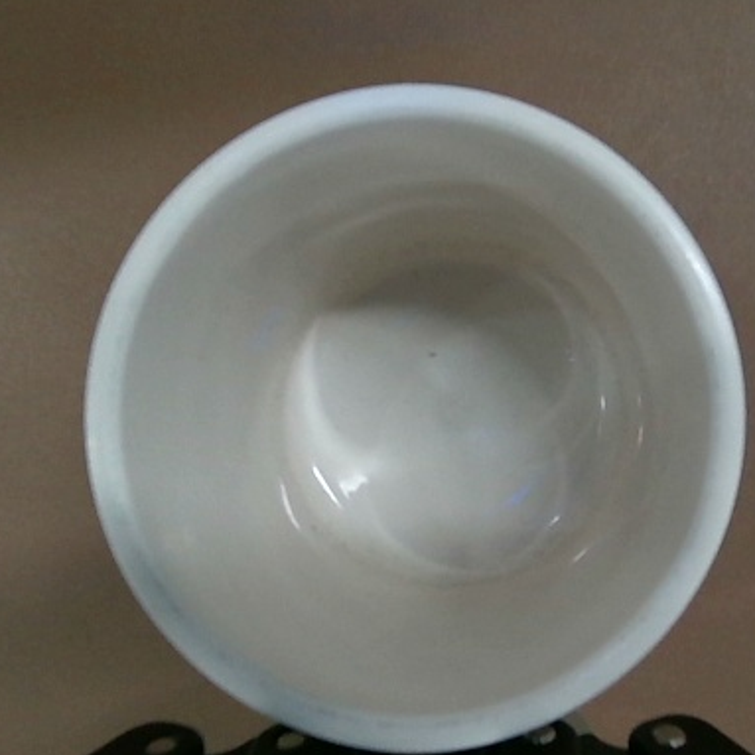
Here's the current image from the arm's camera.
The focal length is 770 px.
- will need to grip the cup at pixel (416, 379), how wide is it
Measure in cm. Round it. Tell me briefly.
- About 10 centimeters across.
